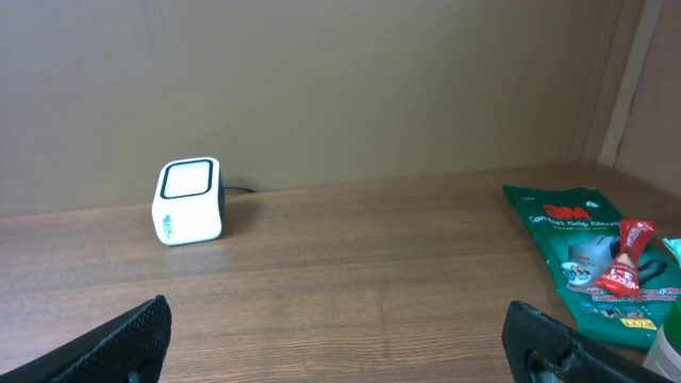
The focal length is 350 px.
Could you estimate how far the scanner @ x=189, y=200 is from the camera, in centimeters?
48.2 centimeters
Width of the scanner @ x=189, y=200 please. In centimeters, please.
9.5 centimeters
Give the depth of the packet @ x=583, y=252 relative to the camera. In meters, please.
0.398 meters
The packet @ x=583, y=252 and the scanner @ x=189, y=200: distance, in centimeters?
50.3 centimeters
